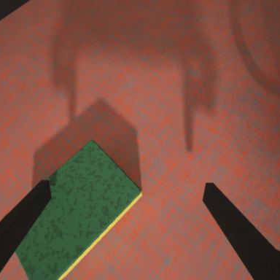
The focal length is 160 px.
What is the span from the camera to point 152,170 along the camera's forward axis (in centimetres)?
15.3

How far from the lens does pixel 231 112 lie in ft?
0.567

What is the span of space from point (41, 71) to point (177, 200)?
0.775 ft

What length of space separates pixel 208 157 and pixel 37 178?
169 mm

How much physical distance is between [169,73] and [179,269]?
0.192 metres

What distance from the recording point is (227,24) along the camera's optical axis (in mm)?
224

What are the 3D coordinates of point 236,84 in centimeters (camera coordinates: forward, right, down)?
(18.6, 10.5, -6.1)

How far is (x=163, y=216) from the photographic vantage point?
0.451ft

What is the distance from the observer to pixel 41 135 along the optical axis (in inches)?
6.83

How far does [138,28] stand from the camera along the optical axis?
0.767ft

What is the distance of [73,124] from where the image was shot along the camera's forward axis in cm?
17.6

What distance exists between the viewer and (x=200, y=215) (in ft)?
0.450

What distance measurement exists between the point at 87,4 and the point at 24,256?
0.352 m

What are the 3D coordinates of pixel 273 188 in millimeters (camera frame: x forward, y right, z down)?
(143, 110, 40)

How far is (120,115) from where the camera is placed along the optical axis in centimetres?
17.8

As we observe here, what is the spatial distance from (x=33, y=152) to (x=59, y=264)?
0.374ft

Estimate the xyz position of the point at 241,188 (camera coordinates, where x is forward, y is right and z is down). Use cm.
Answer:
(14.4, 8.5, 4.1)
